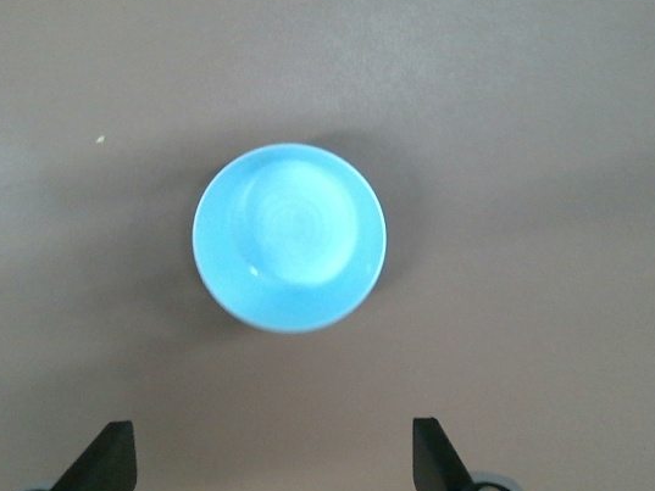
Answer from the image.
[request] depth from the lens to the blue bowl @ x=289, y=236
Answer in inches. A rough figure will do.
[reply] Approx. 13 inches
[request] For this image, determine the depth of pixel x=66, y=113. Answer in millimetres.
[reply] Approx. 310 millimetres
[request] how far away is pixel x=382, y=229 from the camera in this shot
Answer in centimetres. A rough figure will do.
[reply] Approx. 31 centimetres
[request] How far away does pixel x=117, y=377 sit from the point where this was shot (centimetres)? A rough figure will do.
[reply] Approx. 36 centimetres
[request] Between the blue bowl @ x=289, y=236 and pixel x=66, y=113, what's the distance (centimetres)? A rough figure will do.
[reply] Approx. 17 centimetres
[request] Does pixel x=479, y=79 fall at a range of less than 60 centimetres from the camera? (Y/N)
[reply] Y
